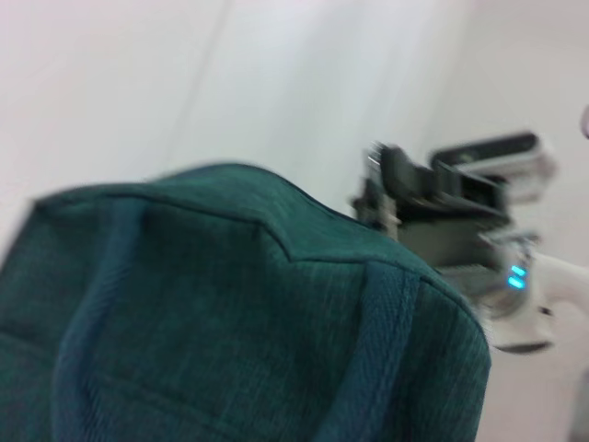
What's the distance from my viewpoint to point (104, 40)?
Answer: 44.3cm
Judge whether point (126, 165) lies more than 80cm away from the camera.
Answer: Nope
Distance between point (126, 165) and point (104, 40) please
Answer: 10.1cm
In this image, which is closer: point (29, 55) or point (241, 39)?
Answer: Point (29, 55)
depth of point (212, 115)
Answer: 55.1cm
